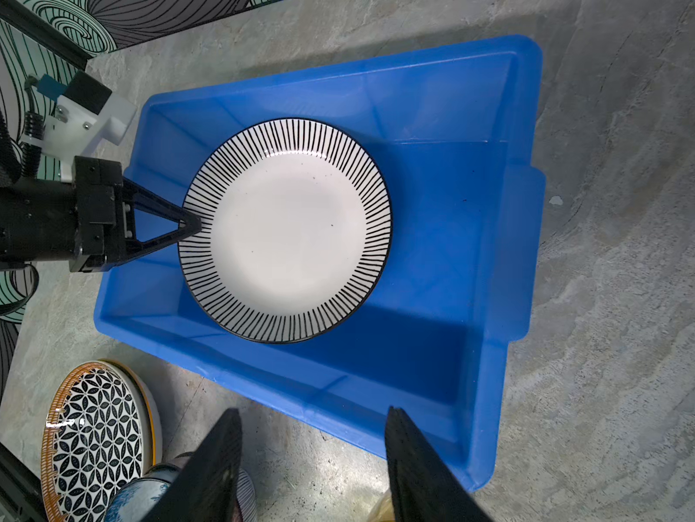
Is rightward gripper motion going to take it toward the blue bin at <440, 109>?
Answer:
Yes.
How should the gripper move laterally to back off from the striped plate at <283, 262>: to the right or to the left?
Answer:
Right.
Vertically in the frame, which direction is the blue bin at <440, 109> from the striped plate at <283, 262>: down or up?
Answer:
Up.
